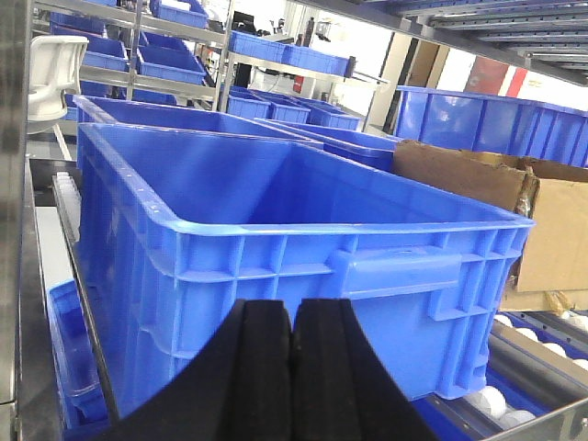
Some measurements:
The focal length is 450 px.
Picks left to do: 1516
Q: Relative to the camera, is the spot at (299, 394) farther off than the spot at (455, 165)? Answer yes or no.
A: no
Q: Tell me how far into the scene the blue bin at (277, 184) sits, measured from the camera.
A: 72.1 centimetres
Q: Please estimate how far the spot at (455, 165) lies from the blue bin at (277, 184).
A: 28.6 centimetres
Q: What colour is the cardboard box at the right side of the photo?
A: Brown
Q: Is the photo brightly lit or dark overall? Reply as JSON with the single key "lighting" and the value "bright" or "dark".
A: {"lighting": "bright"}
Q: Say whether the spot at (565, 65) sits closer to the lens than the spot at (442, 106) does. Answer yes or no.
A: no
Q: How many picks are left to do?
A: 1516 picks
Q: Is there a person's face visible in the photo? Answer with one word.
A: No
